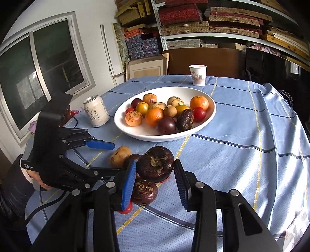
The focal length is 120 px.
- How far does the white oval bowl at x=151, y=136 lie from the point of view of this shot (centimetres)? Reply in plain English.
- Close to 20.3 cm.
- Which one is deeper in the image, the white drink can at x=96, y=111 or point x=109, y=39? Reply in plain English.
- Probably point x=109, y=39.
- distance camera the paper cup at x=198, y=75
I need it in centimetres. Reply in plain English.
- 41.9 cm from the camera.
